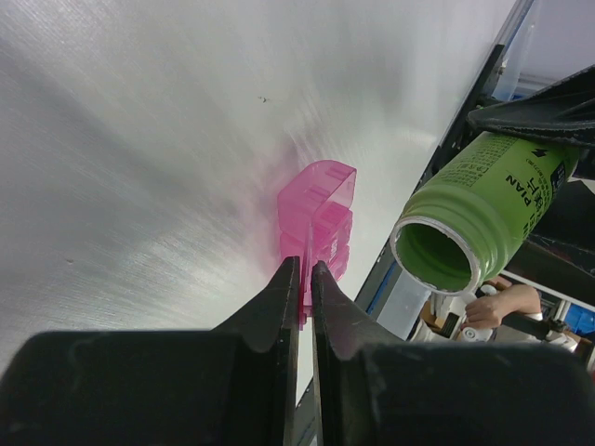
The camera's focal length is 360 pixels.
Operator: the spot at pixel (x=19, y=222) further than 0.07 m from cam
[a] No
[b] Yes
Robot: [b] Yes
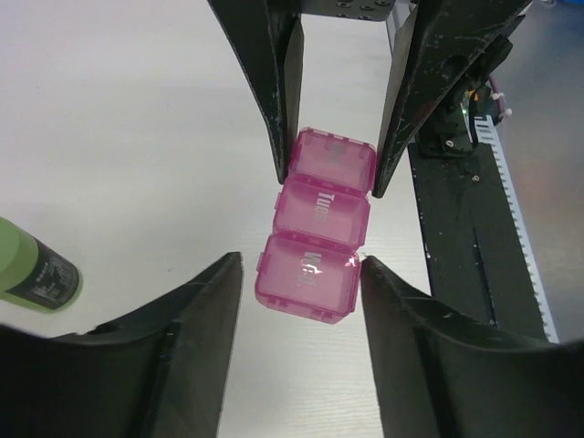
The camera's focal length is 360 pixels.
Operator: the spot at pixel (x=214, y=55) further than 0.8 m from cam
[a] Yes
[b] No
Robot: [b] No
